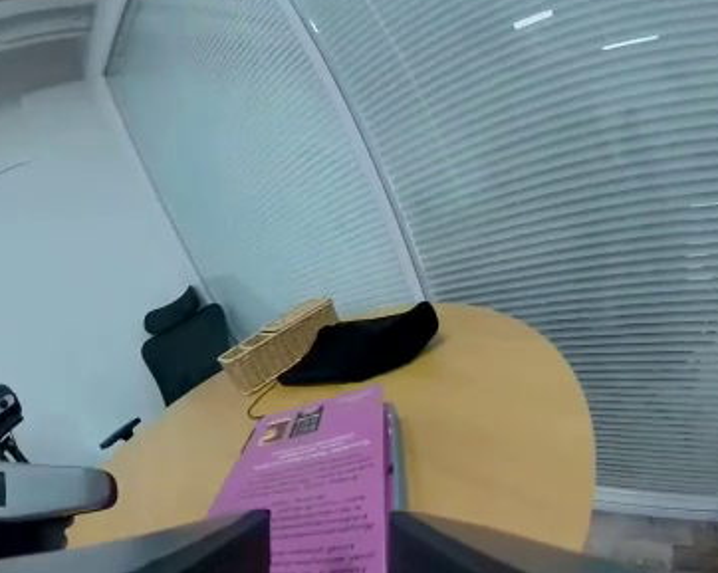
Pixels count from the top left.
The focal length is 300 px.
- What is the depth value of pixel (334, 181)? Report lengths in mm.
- 789 millimeters
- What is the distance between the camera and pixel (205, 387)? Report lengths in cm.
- 76.8 centimeters
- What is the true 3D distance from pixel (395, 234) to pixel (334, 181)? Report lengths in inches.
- 8.6 inches
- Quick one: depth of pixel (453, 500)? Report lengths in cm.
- 20.2 centimeters
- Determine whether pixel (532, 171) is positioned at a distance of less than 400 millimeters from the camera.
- no
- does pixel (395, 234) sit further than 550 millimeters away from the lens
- yes
